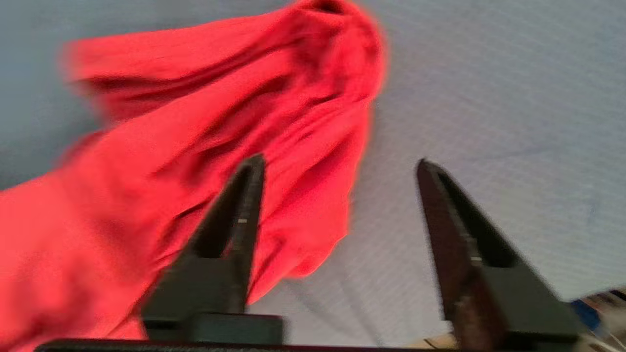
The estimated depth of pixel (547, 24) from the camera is 19.4 cm.
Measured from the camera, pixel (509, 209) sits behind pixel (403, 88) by 3.9 cm.
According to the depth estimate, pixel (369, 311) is 24.1 cm from the camera.
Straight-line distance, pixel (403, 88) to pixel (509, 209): 12.6 cm.
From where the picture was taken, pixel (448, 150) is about 20.8 cm away.
